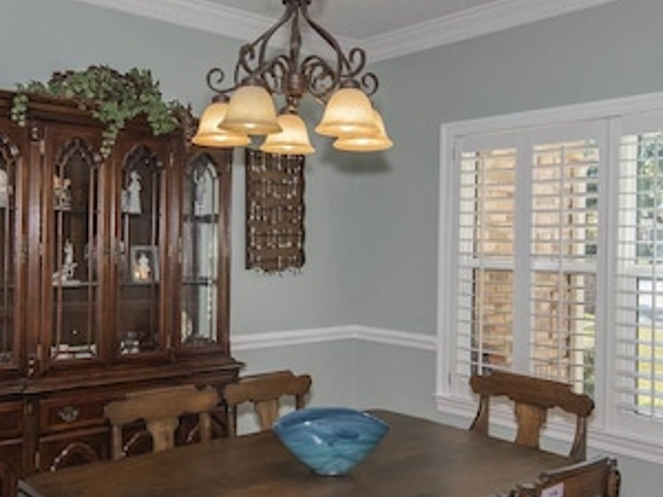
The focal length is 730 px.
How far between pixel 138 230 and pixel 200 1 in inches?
56.1

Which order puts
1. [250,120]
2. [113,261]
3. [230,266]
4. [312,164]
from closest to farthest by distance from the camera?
1. [250,120]
2. [113,261]
3. [230,266]
4. [312,164]

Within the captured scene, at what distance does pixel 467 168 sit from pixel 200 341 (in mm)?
1853

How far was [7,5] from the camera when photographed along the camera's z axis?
3459 millimetres

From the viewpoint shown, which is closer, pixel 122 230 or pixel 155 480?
pixel 155 480

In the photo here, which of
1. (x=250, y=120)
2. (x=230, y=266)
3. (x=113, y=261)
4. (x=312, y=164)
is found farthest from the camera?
(x=312, y=164)

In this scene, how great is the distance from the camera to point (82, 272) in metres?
3.32

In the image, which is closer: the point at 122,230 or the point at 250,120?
the point at 250,120

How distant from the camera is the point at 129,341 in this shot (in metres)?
3.48

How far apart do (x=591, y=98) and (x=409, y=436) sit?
2060mm

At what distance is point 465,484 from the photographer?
7.50 ft

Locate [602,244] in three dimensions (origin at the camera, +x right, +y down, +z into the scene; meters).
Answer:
(1.32, -0.02, 3.72)

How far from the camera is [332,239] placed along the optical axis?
16.1 feet

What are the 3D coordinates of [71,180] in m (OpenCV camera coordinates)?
(-1.19, -0.31, 3.29)

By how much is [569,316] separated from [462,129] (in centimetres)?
126

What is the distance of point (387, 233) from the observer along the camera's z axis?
189 inches

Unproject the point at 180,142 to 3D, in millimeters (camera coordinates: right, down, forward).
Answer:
(-755, -524, 3598)

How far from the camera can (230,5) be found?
4192 mm

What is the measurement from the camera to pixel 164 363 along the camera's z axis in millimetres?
3537

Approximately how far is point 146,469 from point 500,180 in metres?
2.66

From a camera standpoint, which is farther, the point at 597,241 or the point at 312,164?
the point at 312,164

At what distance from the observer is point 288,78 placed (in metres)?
2.26

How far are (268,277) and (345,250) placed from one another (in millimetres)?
691
